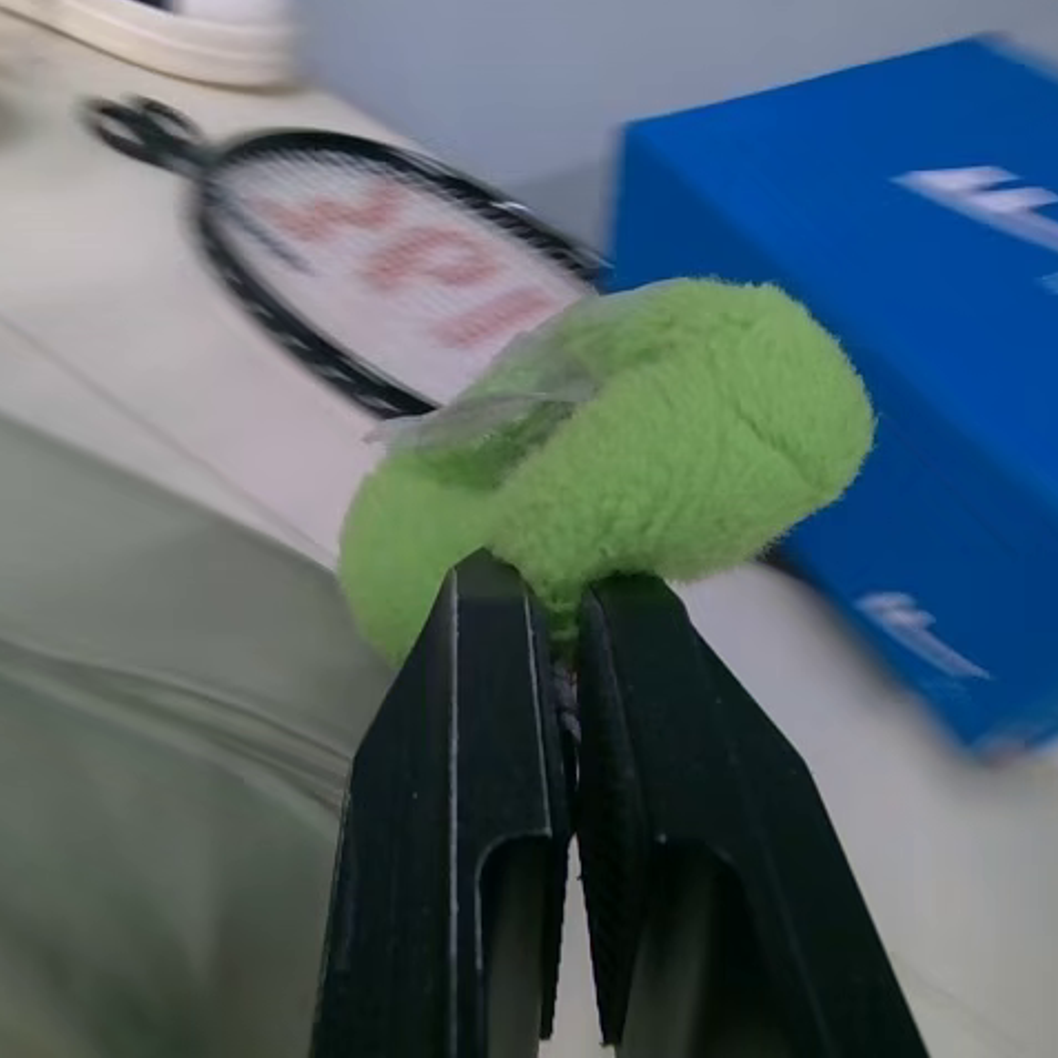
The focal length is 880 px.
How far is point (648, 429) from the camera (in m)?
0.086
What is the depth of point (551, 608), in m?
0.082
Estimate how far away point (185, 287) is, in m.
0.418
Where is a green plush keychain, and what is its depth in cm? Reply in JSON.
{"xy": [662, 431], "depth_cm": 8.6}
